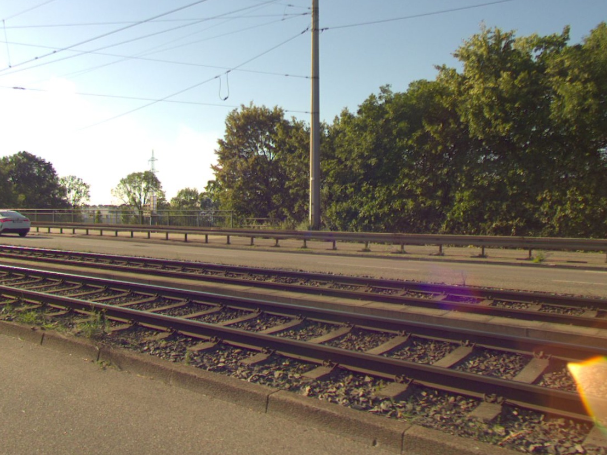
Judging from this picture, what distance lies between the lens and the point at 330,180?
26.7 m

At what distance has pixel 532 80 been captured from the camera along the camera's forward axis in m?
22.3

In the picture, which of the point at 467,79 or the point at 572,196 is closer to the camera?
the point at 572,196

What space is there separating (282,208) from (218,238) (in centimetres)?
474

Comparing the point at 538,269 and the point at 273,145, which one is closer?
the point at 538,269

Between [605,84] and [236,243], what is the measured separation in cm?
1587

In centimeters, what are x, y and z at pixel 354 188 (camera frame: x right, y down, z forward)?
(227, -171, 2499)

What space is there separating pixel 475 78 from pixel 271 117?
13.2 meters

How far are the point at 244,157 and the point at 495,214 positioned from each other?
1500 centimetres

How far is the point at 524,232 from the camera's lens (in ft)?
68.2

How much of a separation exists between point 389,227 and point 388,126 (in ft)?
14.3

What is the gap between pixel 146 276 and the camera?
10.7 meters

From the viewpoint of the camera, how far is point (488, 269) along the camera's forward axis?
52.5 ft

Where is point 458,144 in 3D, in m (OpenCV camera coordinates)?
(6.20, -3.27, 22.54)

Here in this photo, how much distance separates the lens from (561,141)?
21.1 m

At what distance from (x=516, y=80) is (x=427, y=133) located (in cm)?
395

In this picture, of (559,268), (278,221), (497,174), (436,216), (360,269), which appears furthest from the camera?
(278,221)

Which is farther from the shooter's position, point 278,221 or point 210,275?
point 278,221

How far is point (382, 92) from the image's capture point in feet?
81.1

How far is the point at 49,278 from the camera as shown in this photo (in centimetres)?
994

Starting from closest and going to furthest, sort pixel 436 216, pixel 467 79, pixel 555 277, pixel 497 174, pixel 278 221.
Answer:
pixel 555 277, pixel 497 174, pixel 436 216, pixel 467 79, pixel 278 221

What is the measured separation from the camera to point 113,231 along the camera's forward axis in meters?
27.6

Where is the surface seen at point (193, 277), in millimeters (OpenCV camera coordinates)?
(-2034, 894, 9969)
